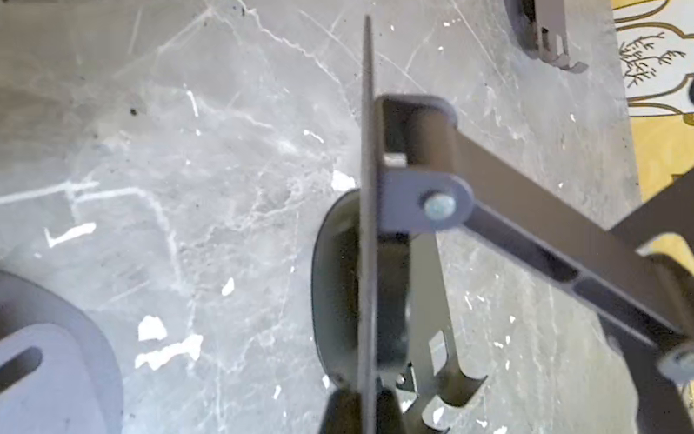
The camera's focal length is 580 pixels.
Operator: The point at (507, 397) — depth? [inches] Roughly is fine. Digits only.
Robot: 15
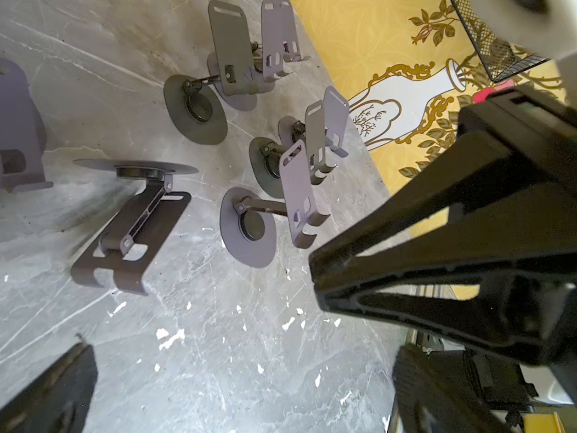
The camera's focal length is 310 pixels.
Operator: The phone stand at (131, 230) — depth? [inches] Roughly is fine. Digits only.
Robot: 7
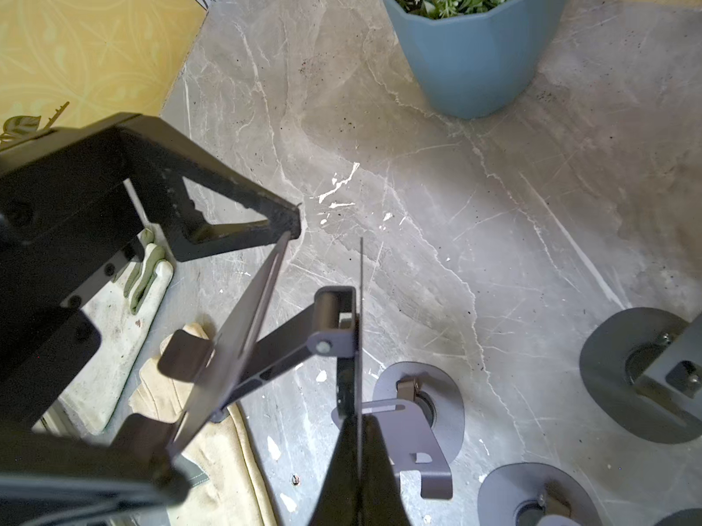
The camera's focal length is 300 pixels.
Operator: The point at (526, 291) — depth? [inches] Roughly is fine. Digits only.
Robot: 10
